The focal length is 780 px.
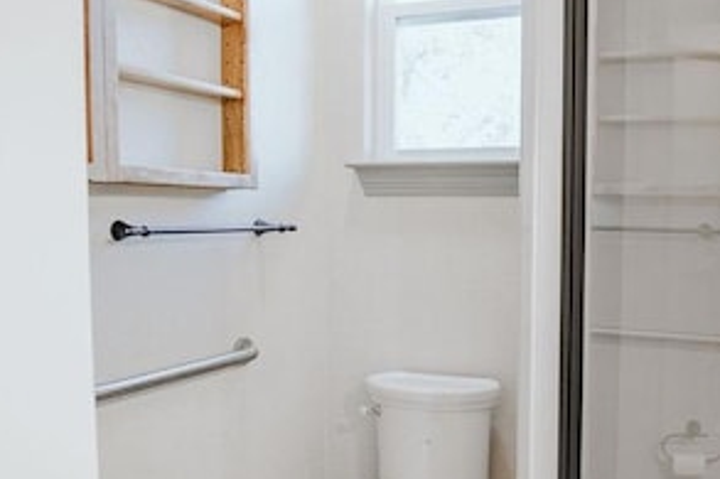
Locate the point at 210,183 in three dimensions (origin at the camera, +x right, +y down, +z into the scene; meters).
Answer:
(-0.38, -0.14, 2.17)

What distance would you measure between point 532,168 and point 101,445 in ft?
3.94

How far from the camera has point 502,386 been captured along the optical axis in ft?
8.06

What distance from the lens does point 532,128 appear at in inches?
66.8

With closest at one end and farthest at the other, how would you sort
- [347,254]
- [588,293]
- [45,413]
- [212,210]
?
[45,413], [588,293], [212,210], [347,254]

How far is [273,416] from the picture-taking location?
2534 millimetres

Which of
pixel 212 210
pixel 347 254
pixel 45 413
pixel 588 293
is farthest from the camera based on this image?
pixel 347 254

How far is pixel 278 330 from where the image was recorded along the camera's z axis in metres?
2.54

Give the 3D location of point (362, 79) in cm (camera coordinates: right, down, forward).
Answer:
(2, -53, 269)

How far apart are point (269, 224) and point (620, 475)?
52.8 inches

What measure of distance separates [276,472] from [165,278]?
2.57ft

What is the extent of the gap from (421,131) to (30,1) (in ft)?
5.96

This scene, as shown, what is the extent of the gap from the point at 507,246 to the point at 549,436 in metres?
0.89

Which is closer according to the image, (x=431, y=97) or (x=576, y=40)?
(x=576, y=40)

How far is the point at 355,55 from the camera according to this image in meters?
2.70

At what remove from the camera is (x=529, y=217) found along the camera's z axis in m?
1.70

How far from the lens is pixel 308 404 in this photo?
8.79 feet

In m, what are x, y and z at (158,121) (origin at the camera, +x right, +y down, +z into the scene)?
(-0.50, -0.30, 2.17)

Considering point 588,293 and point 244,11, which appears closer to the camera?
point 588,293

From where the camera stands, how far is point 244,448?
2.42 metres

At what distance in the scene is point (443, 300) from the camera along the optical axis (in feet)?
8.44

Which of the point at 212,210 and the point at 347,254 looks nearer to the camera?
the point at 212,210

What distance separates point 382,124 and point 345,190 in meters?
0.26
